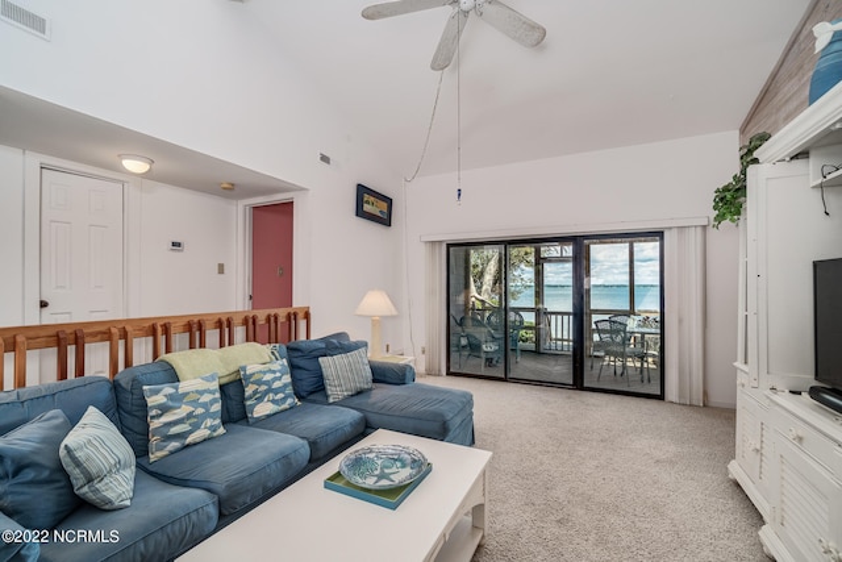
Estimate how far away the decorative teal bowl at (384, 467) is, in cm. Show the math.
Edges: (339, 464), (429, 464)
True size ≈ 39.6 cm
Apparent size = 429 − 339 = 90 px
Focal length ≈ 370 px
Distance from the camera = focal length × true size / apparent size = 370 × 39.6 / 90 = 162.8 cm
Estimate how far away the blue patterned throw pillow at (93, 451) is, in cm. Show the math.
Edges: (97, 407), (97, 507)
True size ≈ 38.0 cm
Apparent size = 507 − 407 = 100 px
Distance from the camera = focal length × true size / apparent size = 370 × 38.0 / 100 = 140.6 cm
